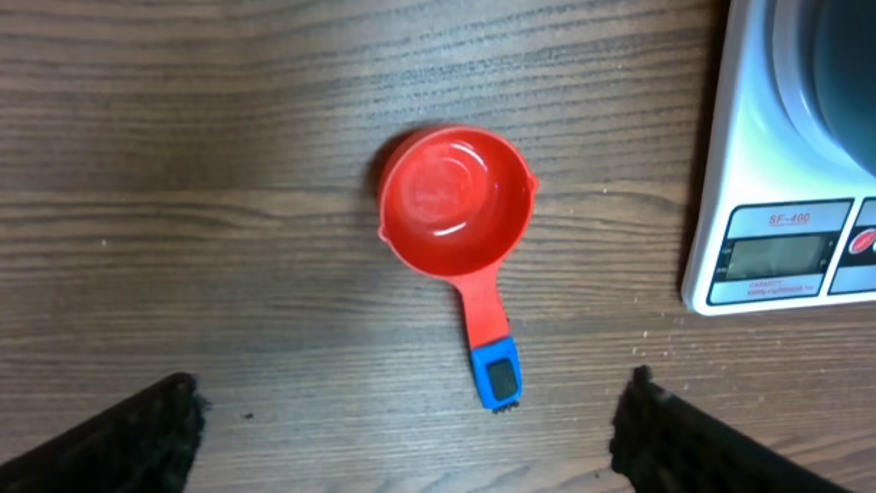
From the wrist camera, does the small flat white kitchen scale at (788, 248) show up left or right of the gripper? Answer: right
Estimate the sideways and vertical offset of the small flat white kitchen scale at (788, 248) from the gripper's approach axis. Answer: 18.8 centimetres to the right / 3.7 centimetres down
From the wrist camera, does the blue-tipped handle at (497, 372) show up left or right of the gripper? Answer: right
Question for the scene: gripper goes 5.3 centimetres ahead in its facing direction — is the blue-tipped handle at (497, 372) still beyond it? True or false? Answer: true
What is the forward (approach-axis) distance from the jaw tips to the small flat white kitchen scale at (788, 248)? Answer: about 13.6 centimetres
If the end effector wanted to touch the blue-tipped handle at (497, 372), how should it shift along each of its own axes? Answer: 4.0 centimetres to the right / 9.0 centimetres down / 10.6 centimetres forward
